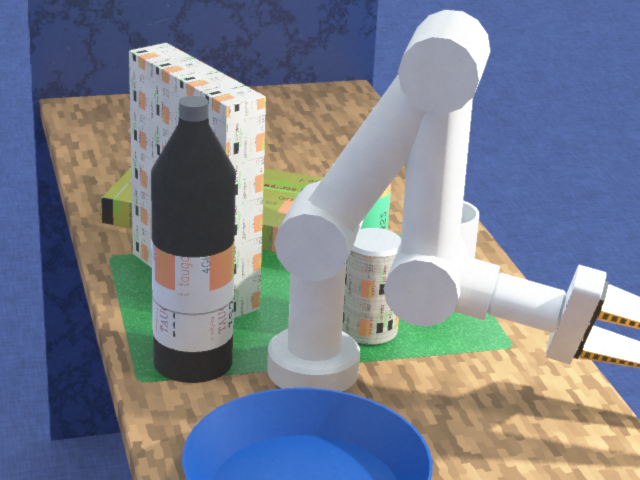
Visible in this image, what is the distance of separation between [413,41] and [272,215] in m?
0.52

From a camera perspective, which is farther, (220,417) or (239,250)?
(239,250)

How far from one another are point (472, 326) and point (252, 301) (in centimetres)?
26.1

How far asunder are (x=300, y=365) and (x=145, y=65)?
40.4cm

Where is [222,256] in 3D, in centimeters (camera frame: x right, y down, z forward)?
(-10.2, 1.7, 150.0)

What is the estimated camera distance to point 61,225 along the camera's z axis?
235.9 centimetres

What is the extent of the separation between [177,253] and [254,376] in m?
0.18

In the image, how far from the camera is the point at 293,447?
1.45m

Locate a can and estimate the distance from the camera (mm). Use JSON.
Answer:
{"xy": [368, 288], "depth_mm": 1601}

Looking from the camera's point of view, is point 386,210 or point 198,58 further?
point 198,58

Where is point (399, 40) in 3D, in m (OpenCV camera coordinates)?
(0.250, -0.626, 4.496)

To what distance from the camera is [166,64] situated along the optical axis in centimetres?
164.8

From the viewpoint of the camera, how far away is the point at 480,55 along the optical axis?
136.0 centimetres

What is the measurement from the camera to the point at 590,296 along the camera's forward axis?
1409mm

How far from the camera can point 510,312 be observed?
146.9cm

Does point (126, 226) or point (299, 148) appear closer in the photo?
point (126, 226)

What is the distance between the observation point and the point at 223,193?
1.47m

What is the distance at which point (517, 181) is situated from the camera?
360.4cm
